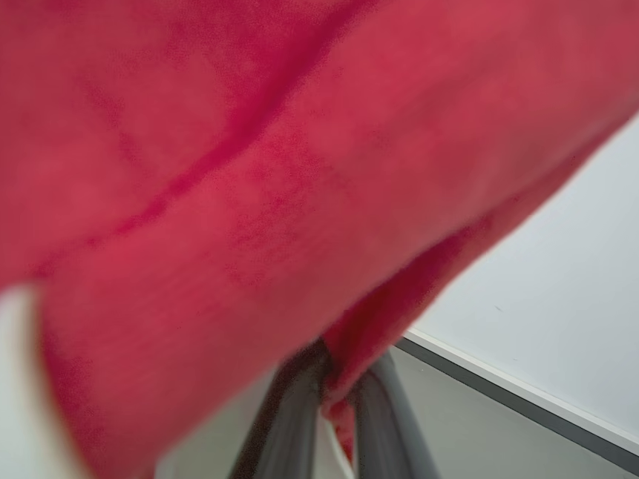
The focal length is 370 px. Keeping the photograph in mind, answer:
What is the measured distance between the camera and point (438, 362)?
0.749 meters

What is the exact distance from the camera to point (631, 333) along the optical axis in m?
0.479

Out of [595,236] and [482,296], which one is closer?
[595,236]

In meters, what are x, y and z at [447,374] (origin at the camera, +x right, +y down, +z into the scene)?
(0.264, 0.280, 0.718)

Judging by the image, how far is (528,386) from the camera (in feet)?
2.017

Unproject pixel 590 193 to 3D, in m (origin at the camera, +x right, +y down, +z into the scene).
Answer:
(0.362, -0.062, 0.467)

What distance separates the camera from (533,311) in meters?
0.574

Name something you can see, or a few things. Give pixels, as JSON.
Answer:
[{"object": "jersey", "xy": [240, 164]}]

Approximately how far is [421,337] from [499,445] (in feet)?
0.838

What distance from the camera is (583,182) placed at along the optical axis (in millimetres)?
470

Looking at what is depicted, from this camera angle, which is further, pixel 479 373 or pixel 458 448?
pixel 479 373

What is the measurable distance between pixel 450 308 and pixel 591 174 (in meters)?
0.334

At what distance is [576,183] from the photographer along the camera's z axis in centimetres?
47.6

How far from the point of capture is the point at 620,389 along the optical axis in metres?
0.509

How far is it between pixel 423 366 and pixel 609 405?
33.0cm

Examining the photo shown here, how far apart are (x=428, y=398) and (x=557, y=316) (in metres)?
0.279

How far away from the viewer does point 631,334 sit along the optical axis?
47.8cm

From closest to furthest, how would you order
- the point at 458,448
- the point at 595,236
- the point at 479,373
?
the point at 595,236 < the point at 458,448 < the point at 479,373
